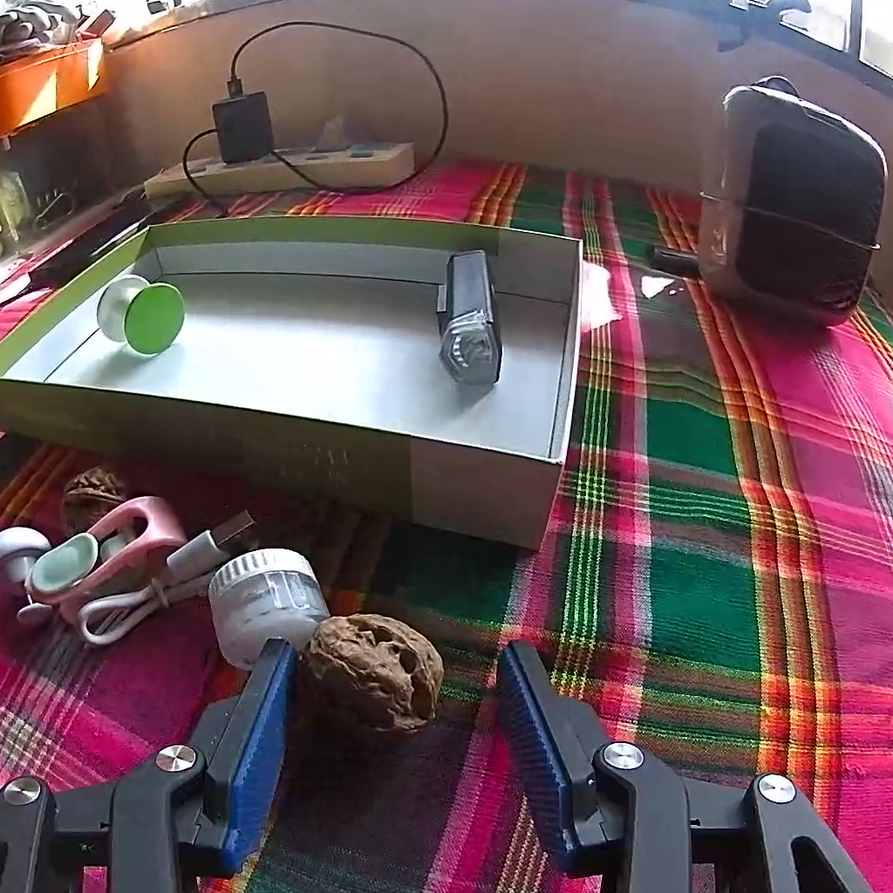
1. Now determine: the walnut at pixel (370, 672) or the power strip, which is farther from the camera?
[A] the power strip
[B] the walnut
A
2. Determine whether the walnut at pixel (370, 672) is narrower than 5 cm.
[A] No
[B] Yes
B
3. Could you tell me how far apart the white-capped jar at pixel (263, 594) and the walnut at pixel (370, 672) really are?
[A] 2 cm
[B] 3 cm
B
